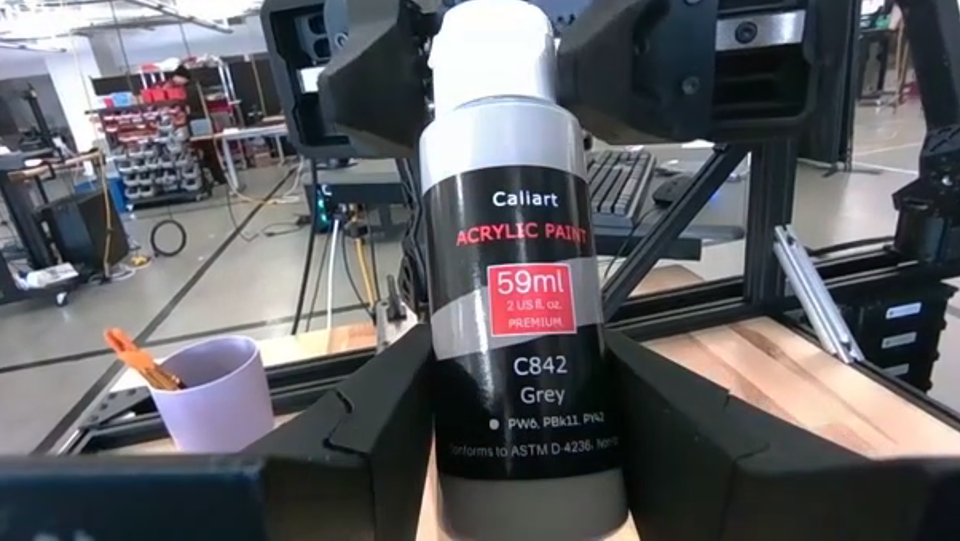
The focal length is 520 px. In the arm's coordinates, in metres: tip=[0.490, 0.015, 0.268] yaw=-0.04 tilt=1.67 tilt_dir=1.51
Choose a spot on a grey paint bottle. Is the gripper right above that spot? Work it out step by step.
Grey paint bottle: pixel (525, 431)
Where the gripper would land: (516, 348)
Error right in the image ~ -0.002 m
Error up in the image ~ -0.028 m
Image right, in the arm's axes = (cos(yaw), sin(yaw)) = (cos(-0.04), sin(-0.04)) = (0.999, -0.040)
Image up, in the arm's axes = (-sin(yaw), cos(yaw)) = (0.040, 0.999)
Move = error right * image right + error up * image up = -0.002 * (0.999, -0.040) + (-0.028) * (0.040, 0.999) = (-0.003, -0.028) m
Goal = tip + move = (0.490, 0.015) + (-0.003, -0.028) = (0.487, -0.013) m
Distance to move = sqrt((-0.003)**2 + (-0.028)**2) = 0.028 m
Lined up (within 0.02 m)? 0.028 >= 0.02, so no
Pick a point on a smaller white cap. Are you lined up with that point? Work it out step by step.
Smaller white cap: pixel (493, 48)
Where the gripper would land: (516, 348)
Error right in the image ~ 0.004 m
Error up in the image ~ 0.005 m
Image right, in the arm's axes = (cos(yaw), sin(yaw)) = (cos(-0.04), sin(-0.04)) = (0.999, -0.040)
Image up, in the arm's axes = (-sin(yaw), cos(yaw)) = (0.040, 0.999)
Move = error right * image right + error up * image up = 0.004 * (0.999, -0.040) + 0.005 * (0.040, 0.999) = (0.004, 0.005) m
Goal = tip + move = (0.490, 0.015) + (0.004, 0.005) = (0.494, 0.020) m
Distance to move = sqrt(0.004**2 + 0.005**2) = 0.006 m
Lined up (within 0.02 m)? 0.006 < 0.02, so yes
